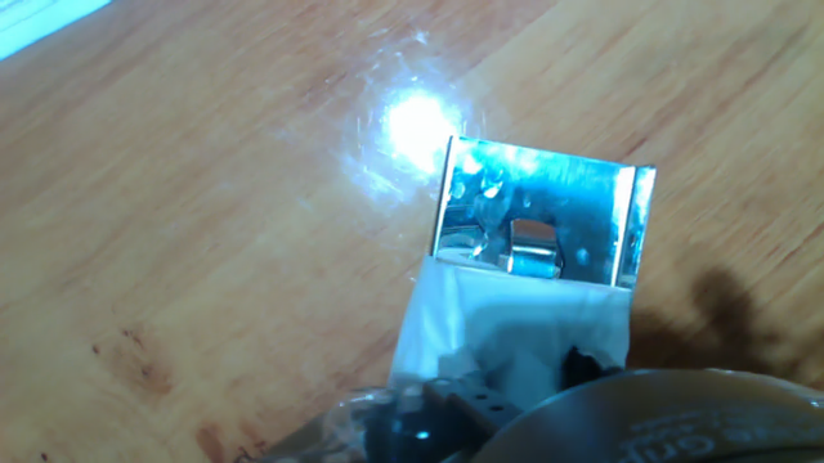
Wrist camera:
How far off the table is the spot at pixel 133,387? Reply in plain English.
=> Relative to the table, the height of the spot at pixel 133,387 is 0 millimeters.
